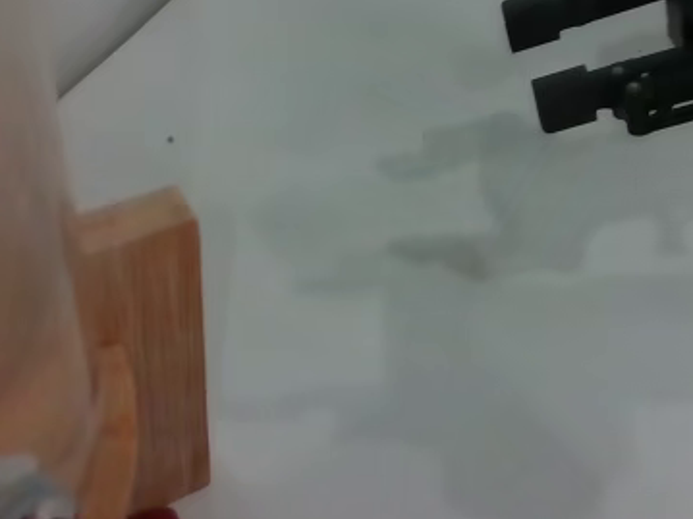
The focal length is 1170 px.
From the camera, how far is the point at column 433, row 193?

Somewhere near 50.1 cm.

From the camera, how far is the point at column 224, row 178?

Somewhere near 50.1 cm.

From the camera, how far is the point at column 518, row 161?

Somewhere near 51.6 cm.

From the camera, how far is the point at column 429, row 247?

Somewhere near 48.2 cm.

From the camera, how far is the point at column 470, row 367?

Somewhere near 44.5 cm.

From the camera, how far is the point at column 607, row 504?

Somewhere near 41.1 cm.

